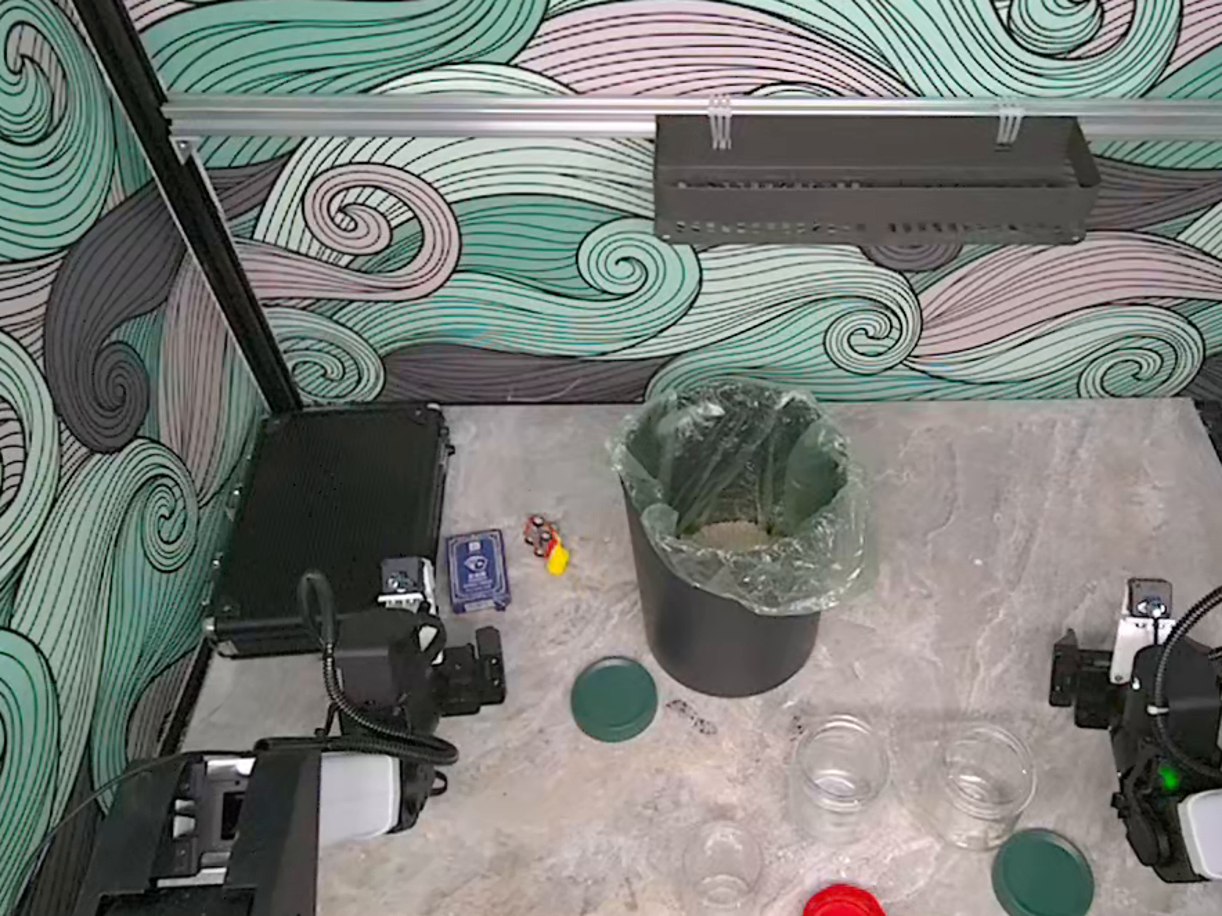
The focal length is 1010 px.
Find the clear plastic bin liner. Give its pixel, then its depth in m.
(750, 496), 1.009 m
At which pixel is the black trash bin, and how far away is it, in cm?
(705, 638), 96.0 cm
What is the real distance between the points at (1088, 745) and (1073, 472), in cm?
35.4
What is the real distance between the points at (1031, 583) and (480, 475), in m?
0.630
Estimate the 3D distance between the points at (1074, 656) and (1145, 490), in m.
0.361
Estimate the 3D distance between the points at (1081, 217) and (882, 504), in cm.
37.9
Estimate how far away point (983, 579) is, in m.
1.074
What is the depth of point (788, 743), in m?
0.941
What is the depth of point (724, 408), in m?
0.914
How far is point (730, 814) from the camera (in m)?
0.909
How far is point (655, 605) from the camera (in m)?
0.948
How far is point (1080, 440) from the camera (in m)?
1.210
